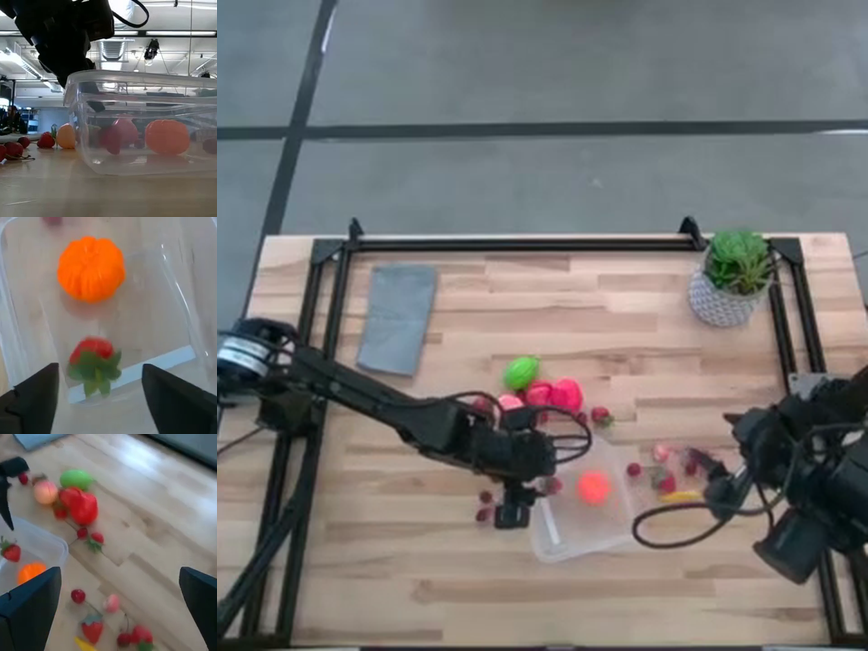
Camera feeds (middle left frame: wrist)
**How far ahead of the fingertips, along the gripper's axis, is the small red strawberry seen at [94, 363]? Tell me briefly.**
About 23 mm, forward only.

